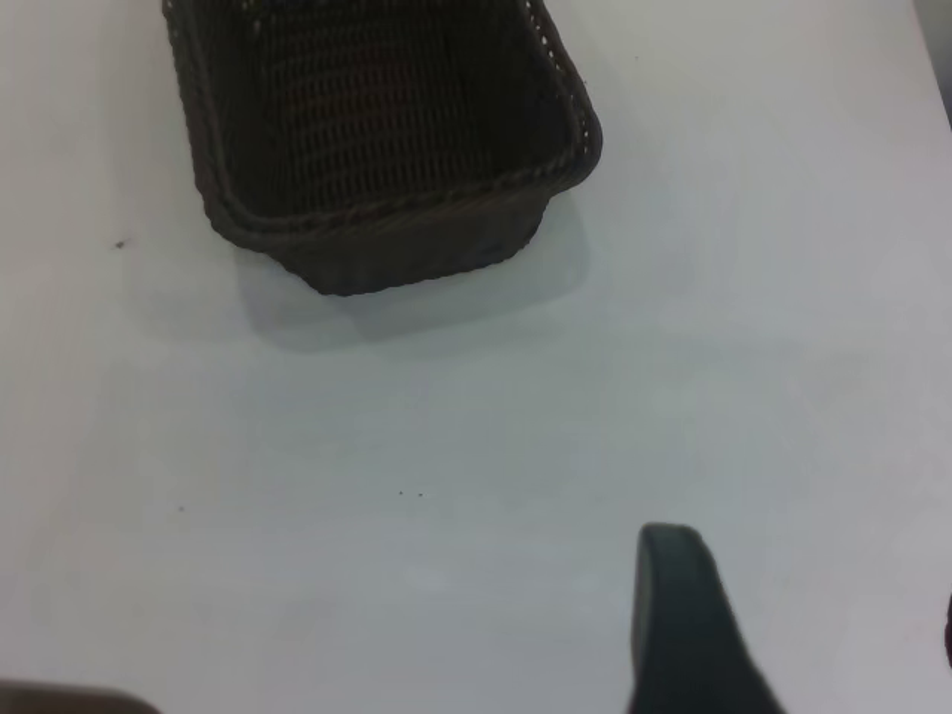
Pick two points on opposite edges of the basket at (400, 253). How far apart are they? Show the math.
True size ≈ 19.9 cm
Opposite edges: (191, 148), (601, 148)
Apparent size = 601 - 191 = 410 px
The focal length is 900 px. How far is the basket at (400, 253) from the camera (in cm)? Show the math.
Distance from the camera = focal length · true size / apparent size = 900 · 19.9 / 410 = 43.7 cm
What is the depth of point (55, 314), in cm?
50.7
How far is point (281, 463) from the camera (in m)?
0.463
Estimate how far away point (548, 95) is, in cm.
47.3
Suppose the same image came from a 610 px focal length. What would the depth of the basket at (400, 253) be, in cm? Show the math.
Distance from the camera = focal length · true size / apparent size = 610 · 19.9 / 410 = 29.6 cm
